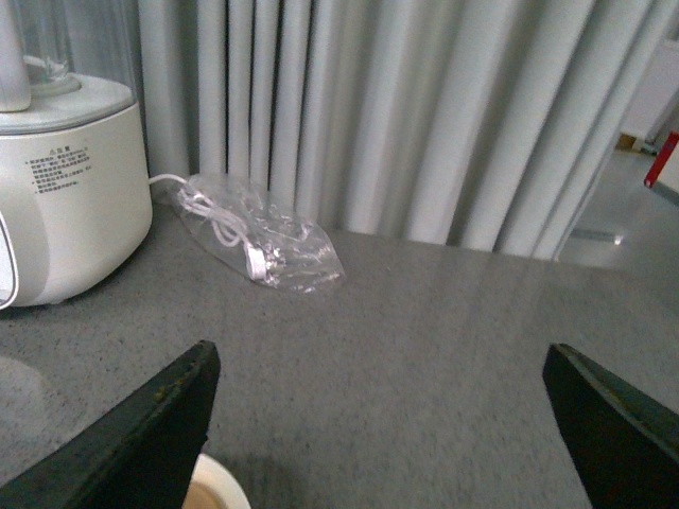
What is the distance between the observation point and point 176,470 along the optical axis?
80mm

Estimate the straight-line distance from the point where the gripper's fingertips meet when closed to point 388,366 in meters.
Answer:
0.300

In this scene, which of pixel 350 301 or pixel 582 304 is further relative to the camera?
pixel 582 304

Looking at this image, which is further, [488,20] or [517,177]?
[517,177]

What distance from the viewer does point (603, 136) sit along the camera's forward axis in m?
0.518

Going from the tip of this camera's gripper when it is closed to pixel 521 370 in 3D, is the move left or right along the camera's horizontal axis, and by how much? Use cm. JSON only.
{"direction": "right", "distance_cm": 16.9}

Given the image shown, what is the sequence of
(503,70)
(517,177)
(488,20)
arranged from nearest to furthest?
(488,20), (503,70), (517,177)

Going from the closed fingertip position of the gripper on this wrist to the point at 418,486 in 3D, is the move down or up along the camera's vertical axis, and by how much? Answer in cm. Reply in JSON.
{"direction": "down", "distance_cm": 13.5}

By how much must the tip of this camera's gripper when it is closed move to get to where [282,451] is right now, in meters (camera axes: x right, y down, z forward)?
(-0.049, 0.114, 0.199)

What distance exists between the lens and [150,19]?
46.7cm

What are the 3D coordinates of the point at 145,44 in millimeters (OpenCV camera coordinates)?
(-224, -248, 481)

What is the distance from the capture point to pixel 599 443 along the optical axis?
0.264 ft

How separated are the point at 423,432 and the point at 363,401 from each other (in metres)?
0.053

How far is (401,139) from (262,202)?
0.202 m

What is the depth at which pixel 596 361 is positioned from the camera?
0.440 meters

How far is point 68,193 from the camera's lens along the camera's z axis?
332 mm

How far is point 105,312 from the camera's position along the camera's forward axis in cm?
39.1

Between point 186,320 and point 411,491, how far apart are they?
0.807 feet

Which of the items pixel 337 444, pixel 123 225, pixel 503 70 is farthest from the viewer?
pixel 503 70

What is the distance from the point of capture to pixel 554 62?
0.473m

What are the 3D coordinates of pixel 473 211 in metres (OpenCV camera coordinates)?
(0.192, -0.070, 0.609)

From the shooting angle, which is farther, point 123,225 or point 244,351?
point 123,225

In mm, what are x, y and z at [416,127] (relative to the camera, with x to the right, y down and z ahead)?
(101, -175, 559)

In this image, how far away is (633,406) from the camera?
0.075 meters

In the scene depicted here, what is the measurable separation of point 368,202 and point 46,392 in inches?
16.67

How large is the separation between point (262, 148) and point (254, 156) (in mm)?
16

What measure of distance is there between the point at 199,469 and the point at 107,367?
155mm
